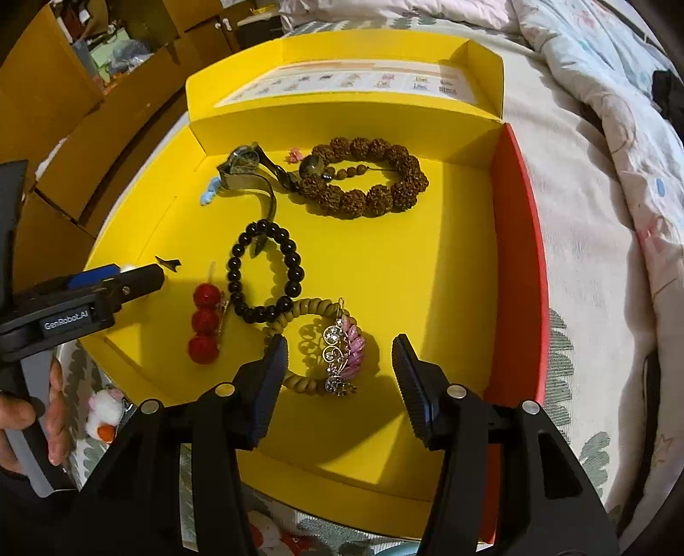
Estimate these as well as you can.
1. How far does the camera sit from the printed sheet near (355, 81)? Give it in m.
Approximately 0.215 metres
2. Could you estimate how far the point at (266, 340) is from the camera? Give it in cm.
Approximately 15.0 centimetres
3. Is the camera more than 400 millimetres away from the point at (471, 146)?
No
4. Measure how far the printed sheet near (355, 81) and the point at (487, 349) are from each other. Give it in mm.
Approximately 261 millimetres
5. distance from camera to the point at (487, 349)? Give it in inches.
Approximately 5.1 inches
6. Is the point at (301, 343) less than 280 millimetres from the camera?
Yes
